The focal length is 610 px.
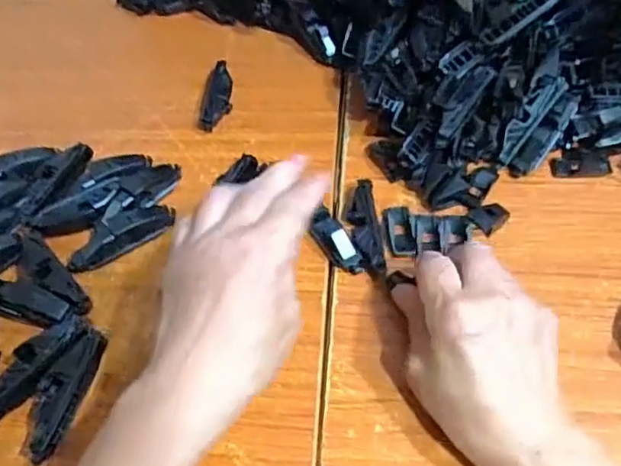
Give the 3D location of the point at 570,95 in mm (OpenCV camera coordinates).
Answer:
(202, -107, 473)

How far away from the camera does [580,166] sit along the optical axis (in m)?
0.47

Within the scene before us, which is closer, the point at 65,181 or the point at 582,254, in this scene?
the point at 582,254

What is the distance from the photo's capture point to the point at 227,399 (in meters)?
0.30

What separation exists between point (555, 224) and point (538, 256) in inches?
1.30

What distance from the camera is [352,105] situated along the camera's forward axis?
0.52 metres

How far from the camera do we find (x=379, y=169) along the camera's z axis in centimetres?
47.2

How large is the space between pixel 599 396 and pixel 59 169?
0.41 metres

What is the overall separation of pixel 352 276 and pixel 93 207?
0.662 feet

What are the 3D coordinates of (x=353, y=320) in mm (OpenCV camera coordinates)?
(28, 56, 394)

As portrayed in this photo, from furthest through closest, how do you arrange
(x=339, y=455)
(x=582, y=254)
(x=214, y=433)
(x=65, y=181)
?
1. (x=65, y=181)
2. (x=582, y=254)
3. (x=339, y=455)
4. (x=214, y=433)

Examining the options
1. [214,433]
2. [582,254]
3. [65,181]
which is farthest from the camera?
[65,181]

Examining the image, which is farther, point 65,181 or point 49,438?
point 65,181

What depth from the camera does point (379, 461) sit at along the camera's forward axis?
0.34 m

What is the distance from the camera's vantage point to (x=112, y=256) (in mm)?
438

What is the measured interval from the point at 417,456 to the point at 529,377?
7.9 cm

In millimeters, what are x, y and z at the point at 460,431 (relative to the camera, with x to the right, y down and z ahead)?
(77, 102, 313)

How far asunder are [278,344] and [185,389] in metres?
0.05

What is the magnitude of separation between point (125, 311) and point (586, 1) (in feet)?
1.39

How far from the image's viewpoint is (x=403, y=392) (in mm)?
363

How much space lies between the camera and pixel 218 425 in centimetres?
29.4

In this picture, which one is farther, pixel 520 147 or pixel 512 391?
pixel 520 147

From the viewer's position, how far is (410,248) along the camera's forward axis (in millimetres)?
423
